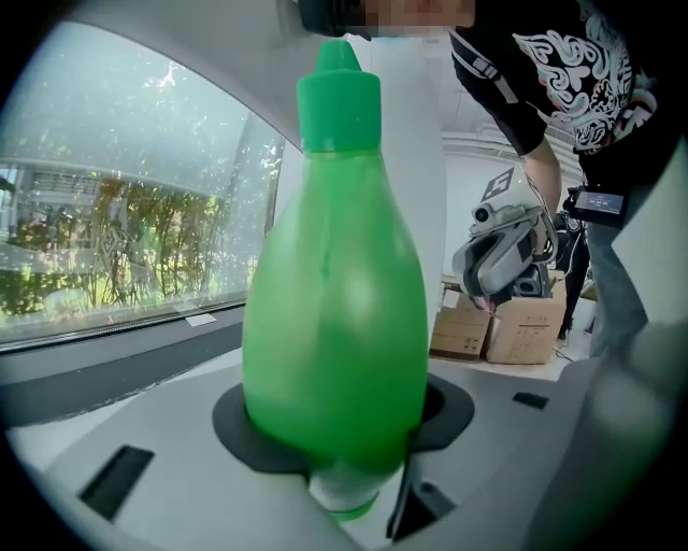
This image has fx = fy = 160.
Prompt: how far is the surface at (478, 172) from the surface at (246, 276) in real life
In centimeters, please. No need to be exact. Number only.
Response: 266

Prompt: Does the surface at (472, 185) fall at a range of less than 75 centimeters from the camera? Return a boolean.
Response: false

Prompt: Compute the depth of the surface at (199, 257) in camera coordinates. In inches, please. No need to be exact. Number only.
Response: 12

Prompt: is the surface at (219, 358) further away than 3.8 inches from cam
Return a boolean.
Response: true

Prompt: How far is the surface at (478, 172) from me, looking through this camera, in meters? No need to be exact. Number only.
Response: 1.54

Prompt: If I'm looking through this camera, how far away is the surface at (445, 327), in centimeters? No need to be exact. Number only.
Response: 89

